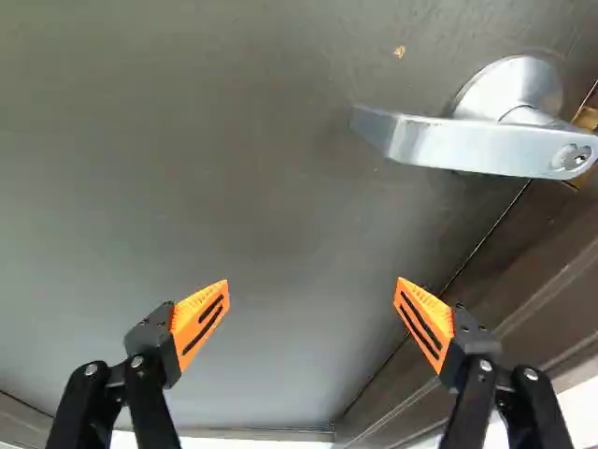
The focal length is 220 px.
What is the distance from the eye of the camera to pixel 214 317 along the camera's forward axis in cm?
16.1

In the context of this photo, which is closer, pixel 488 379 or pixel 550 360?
pixel 488 379

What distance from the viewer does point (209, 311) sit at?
6.13 inches

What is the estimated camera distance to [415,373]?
0.35m

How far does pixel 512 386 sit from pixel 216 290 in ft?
0.57

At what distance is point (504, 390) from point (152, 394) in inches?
6.09

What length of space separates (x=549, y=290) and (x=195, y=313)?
0.28 metres

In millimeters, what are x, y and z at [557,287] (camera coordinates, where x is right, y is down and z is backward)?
(207, 43, -178)

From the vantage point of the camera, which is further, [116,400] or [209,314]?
[209,314]

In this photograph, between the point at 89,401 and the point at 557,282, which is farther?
the point at 557,282

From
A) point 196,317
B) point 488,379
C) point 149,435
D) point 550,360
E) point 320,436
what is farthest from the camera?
point 320,436

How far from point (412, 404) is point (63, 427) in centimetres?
44.4

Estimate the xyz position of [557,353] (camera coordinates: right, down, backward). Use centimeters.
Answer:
(20.4, 9.6, -17.4)

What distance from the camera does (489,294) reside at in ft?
0.78

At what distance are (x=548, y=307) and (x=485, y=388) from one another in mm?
159

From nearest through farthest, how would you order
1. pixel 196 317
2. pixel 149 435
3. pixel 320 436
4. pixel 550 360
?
1. pixel 149 435
2. pixel 196 317
3. pixel 550 360
4. pixel 320 436

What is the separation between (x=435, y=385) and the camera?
1.044 feet

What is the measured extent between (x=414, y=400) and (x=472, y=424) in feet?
1.19

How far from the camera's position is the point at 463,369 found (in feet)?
0.35

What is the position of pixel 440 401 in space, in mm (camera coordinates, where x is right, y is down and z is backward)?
(189, 235, -310)

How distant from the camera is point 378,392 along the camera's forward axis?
46.6cm

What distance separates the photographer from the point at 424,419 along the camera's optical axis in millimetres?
341

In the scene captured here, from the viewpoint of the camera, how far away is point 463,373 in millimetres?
106
